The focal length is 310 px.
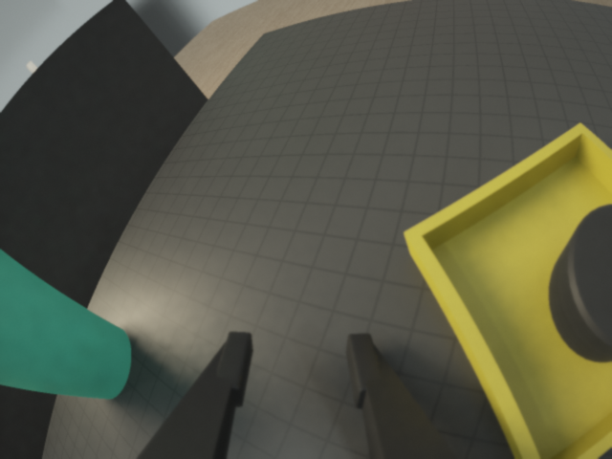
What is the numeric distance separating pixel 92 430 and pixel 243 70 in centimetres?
35.8

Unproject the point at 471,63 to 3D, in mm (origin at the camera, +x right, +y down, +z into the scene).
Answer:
(109, -109, 161)

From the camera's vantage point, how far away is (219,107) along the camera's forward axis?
27.1 cm

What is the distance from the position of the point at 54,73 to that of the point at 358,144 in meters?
0.429

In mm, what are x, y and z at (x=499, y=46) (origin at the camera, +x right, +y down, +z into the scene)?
(136, -129, 158)

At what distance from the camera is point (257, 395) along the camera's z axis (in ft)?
0.383

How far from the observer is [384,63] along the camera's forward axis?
0.645 feet

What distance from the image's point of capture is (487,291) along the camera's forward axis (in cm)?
9.6

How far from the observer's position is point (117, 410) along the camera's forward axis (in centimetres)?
14.3

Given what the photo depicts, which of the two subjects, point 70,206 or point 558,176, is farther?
point 70,206

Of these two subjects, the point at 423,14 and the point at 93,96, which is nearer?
the point at 423,14

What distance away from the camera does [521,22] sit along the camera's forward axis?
162 millimetres

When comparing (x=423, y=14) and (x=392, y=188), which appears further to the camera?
(x=423, y=14)

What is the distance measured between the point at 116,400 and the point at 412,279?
0.616 feet

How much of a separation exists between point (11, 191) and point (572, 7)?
0.651 meters

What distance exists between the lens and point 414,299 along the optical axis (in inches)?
4.36

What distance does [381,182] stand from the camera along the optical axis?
145mm

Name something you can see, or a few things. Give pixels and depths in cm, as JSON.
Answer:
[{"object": "tray", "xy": [512, 299], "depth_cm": 9.0}, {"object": "cup", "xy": [56, 340], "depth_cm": 11.2}]
